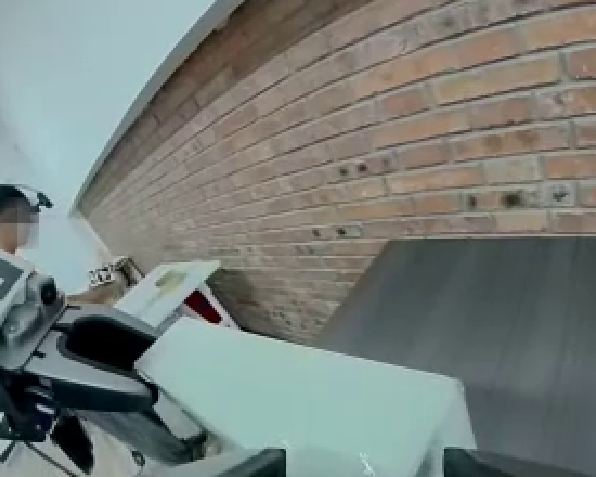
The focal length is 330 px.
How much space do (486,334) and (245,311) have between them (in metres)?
1.640

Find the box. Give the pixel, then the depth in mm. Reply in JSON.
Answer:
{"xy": [308, 404], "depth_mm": 111}

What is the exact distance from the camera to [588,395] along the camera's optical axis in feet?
0.920

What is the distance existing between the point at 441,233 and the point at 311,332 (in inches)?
39.59

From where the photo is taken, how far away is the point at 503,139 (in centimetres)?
53.6

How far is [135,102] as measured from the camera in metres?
1.062

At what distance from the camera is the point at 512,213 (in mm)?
598

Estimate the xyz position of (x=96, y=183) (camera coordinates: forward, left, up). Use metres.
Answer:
(2.361, 1.500, 0.434)

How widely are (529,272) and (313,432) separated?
0.591 metres

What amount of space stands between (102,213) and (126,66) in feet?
7.078

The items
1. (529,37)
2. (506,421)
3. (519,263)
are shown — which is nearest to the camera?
(506,421)

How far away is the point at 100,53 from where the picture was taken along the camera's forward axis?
38.97 inches

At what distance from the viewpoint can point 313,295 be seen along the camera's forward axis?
133.7cm

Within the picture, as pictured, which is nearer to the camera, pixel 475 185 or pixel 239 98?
pixel 475 185

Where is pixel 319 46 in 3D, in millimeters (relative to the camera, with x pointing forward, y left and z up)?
(684, -34, 420)

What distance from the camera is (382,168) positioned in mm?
763

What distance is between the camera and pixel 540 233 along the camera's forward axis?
571 millimetres

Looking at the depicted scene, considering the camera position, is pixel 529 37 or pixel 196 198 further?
pixel 196 198
